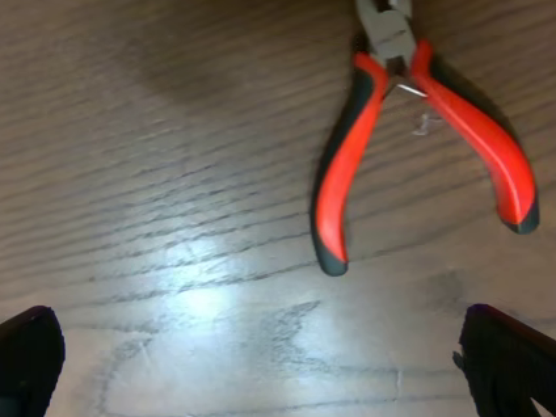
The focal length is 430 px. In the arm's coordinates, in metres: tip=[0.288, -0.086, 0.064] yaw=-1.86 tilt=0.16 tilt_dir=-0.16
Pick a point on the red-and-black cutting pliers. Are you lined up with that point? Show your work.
Red-and-black cutting pliers: at (395, 50)
Where the gripper would land: (258, 222)
Gap right in the image: about 0.045 m
Gap up in the image: about 0.065 m
Image right, in the arm's axes = (cos(yaw), sin(yaw)) = (cos(-1.86), sin(-1.86)) = (-0.285, -0.958)
Image up, in the arm's axes = (-sin(yaw), cos(yaw)) = (0.958, -0.285)
Move = gap right * image right + gap up * image up = 0.045 * (-0.285, -0.958) + 0.065 * (0.958, -0.285) = (0.049, -0.062) m
New position = tip + move = (0.288, -0.086) + (0.049, -0.062) = (0.337, -0.148) m
Length of the move = sqrt(0.049^2 + (-0.062)^2) = 0.079 m
Lined up (within 0.02 m)? 0.079 >= 0.02, so no
